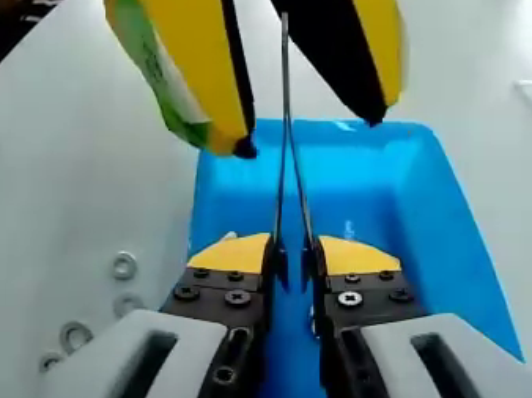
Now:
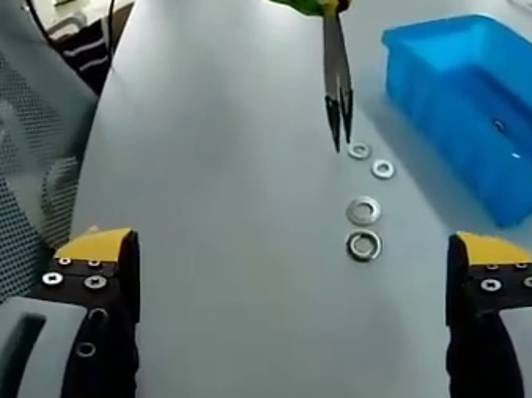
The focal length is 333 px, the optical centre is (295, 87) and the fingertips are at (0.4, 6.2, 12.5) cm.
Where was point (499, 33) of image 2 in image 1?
[433, 158]
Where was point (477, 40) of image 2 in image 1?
[404, 159]
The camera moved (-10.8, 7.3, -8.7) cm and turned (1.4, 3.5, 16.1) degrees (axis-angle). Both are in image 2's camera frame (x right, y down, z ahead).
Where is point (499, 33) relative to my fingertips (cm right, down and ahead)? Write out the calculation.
Match in image 1: (433, 158)
Lens distortion: too large to triangulate
Estimated depth ≈ 25.5 cm
Right of the camera ≈ 18.2 cm
Down from the camera ≈ -4.8 cm
From the fingertips = (right, down, depth) − fingertips = (18.2, -4.8, 25.5) − (0.4, 6.2, 12.5) = (17.8, -11.0, 13.0) cm
Would the fingertips close on that exact spot? no
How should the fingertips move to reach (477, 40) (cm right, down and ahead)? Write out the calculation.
Match in image 1: (404, 159)
Lens distortion: too large to triangulate
Estimated depth ≈ 27.6 cm
Right of the camera ≈ 17.0 cm
Down from the camera ≈ -4.5 cm
From the fingertips = (right, down, depth) − fingertips = (17.0, -4.5, 27.6) − (0.4, 6.2, 12.5) = (16.6, -10.7, 15.1) cm
Would the fingertips close on that exact spot? no
